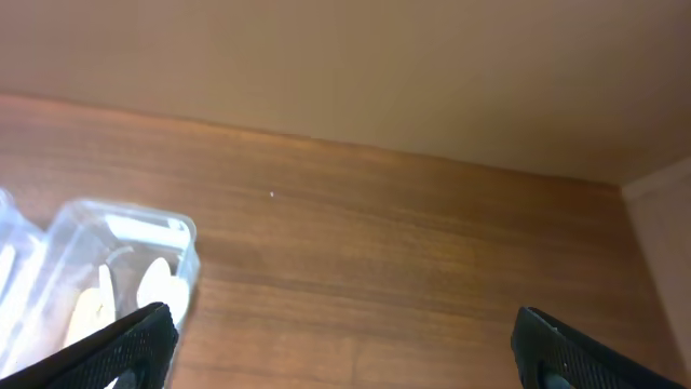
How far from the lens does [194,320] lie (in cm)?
40.8

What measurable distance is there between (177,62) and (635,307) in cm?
74.2

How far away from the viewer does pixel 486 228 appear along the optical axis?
21.49 inches

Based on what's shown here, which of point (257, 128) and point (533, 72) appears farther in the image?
point (257, 128)

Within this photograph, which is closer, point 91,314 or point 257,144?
point 91,314

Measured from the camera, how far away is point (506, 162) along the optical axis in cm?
59.6

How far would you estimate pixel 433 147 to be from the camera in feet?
1.86

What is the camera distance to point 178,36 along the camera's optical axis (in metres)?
0.40

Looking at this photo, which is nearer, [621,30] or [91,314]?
[621,30]

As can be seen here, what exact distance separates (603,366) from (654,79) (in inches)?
20.21

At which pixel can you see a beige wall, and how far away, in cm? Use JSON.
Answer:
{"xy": [346, 65], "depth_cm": 42.2}

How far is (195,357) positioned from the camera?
391 mm

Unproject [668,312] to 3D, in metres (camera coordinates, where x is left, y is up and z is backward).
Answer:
(-0.506, -0.185, -0.538)

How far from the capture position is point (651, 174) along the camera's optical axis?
0.59 m

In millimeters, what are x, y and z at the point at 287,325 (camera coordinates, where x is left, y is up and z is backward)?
(66, -161, -425)

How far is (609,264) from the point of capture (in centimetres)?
56.1

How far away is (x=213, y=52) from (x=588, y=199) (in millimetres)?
650

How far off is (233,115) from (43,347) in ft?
1.16
